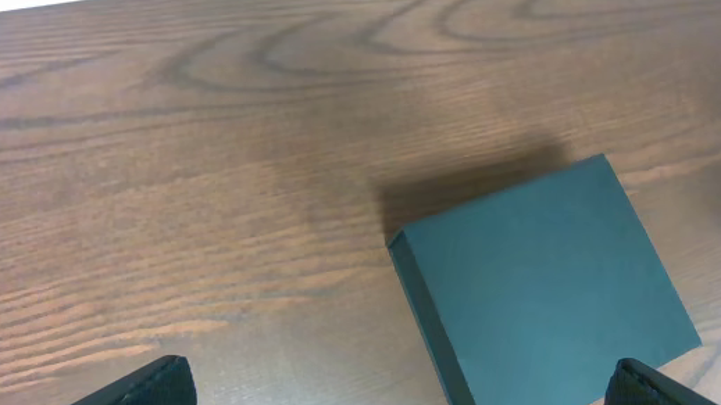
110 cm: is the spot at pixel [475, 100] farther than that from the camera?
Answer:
no
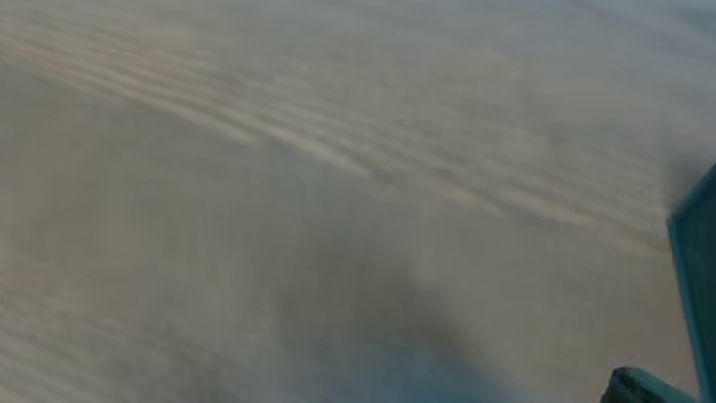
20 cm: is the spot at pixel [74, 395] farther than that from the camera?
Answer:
yes
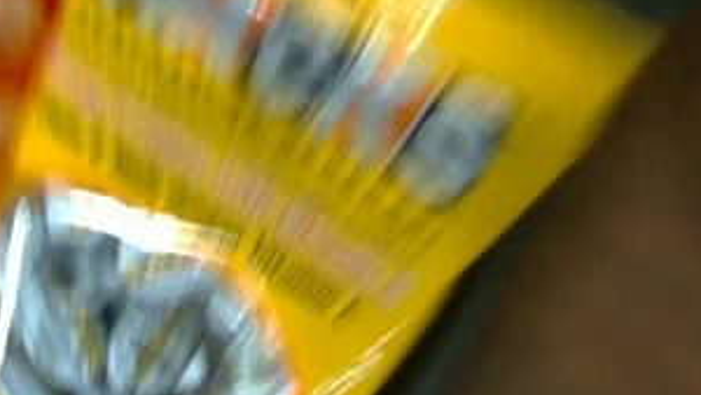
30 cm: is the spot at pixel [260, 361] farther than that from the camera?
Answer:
no
